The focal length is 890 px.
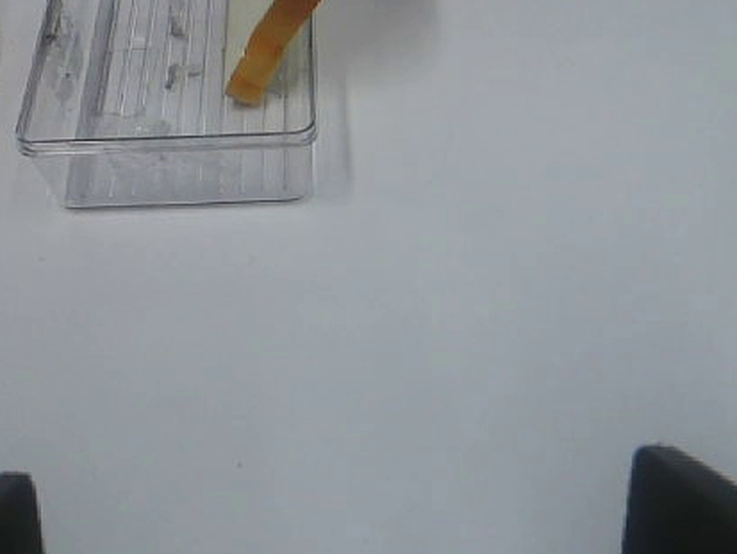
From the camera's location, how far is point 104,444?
35.5 centimetres

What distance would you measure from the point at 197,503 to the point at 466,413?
11.4 cm

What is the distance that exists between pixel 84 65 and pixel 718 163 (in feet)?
1.077

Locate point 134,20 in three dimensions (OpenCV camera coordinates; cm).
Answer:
(-13.3, -14.6, 50.5)

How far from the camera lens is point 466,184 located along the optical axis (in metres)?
0.438

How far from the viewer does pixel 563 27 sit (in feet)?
1.663

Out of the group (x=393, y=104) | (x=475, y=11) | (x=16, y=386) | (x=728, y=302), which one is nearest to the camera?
(x=16, y=386)

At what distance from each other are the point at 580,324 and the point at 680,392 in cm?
4.8

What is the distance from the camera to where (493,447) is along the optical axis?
0.358 meters

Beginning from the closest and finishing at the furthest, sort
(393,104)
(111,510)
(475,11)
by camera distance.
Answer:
(111,510)
(393,104)
(475,11)

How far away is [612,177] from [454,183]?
7.7cm

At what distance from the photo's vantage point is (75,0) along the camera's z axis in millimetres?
470

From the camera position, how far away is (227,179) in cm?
41.4

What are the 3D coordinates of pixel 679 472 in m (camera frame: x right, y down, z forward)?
(0.037, 0.023, 0.109)

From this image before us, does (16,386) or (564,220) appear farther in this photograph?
(564,220)

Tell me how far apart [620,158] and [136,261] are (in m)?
0.240

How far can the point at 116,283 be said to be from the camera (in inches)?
15.79

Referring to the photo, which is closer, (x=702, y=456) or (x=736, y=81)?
(x=702, y=456)

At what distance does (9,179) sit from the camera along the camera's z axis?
0.436m

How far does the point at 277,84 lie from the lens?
47.2 centimetres

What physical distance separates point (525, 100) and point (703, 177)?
0.096 meters

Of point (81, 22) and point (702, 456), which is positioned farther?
point (81, 22)

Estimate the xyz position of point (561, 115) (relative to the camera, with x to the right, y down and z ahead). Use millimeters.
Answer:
(98, -83, 467)
